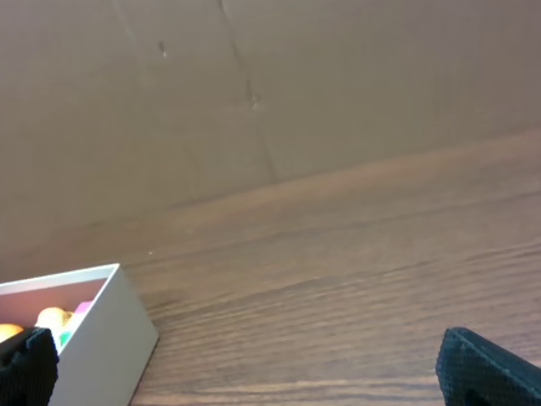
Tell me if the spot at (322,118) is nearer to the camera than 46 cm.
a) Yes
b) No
b
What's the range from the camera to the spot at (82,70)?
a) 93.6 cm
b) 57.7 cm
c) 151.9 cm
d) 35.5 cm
b
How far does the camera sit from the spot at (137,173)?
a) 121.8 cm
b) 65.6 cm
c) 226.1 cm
b
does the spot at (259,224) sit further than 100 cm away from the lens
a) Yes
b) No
b
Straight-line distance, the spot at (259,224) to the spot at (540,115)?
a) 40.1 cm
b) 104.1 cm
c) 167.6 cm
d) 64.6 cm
a
